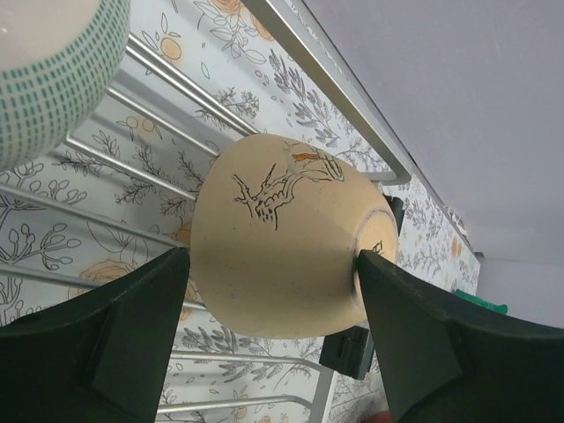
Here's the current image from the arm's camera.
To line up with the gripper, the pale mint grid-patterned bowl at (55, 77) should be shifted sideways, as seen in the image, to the right.
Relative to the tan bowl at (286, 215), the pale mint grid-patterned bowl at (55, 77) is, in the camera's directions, 2.2 inches left, 1.3 inches up and 2.2 inches back.
